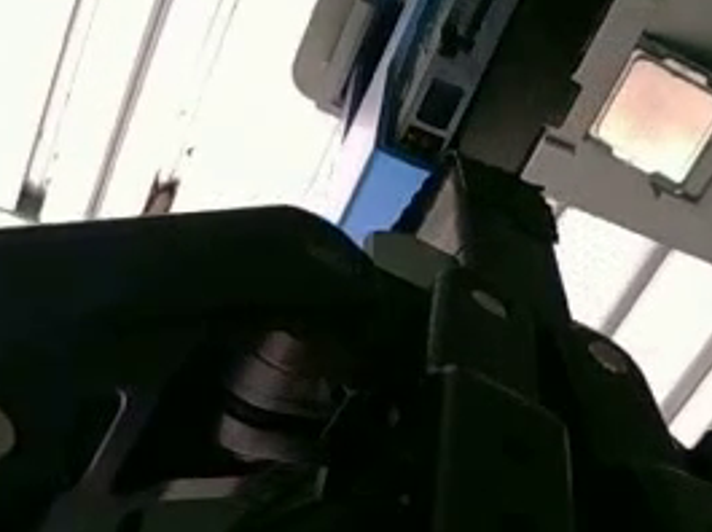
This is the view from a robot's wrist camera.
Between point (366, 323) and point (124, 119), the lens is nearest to point (366, 323).
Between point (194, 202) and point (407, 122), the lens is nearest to point (407, 122).
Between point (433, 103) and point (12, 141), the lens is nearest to point (433, 103).
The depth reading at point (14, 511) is 7.2 centimeters.
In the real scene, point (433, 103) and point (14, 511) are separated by 11.5 centimeters, point to point.
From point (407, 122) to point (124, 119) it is 19.7 centimeters.
